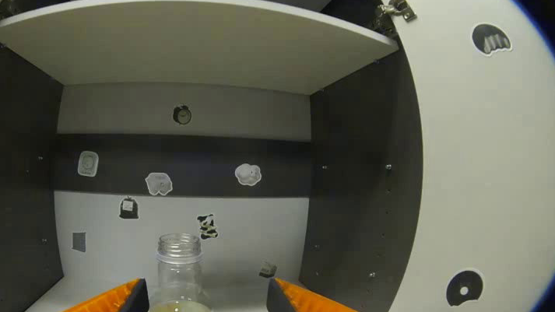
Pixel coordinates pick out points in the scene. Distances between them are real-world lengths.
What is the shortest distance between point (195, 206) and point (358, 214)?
25.7 cm

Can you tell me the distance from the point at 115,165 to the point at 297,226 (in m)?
0.348

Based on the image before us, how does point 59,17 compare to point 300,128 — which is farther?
point 300,128

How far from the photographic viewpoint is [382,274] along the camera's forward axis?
0.842 ft

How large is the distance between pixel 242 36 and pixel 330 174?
10.65 inches

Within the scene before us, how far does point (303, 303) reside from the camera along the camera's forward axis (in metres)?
0.113

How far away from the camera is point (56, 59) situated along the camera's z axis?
0.218m

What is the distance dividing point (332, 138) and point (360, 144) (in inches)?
2.82

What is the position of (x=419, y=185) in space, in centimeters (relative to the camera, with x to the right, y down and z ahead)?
(15.4, 3.1, 23.4)

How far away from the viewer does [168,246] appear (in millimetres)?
171

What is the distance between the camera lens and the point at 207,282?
38.4 cm

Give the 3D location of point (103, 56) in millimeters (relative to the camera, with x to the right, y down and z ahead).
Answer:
(-222, -163, 252)

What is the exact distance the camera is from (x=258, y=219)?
16.65 inches

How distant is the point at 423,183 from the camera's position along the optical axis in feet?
0.746

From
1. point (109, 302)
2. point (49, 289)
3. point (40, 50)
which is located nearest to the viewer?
point (109, 302)

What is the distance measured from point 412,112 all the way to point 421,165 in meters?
0.066

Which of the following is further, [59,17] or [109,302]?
[59,17]

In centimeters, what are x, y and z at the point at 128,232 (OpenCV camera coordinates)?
(-24.6, 14.7, 34.4)

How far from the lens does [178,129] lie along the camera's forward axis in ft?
1.272

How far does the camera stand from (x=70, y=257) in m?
0.296

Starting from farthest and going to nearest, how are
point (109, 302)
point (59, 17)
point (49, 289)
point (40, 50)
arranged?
point (49, 289)
point (40, 50)
point (59, 17)
point (109, 302)

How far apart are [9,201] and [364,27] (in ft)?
1.823
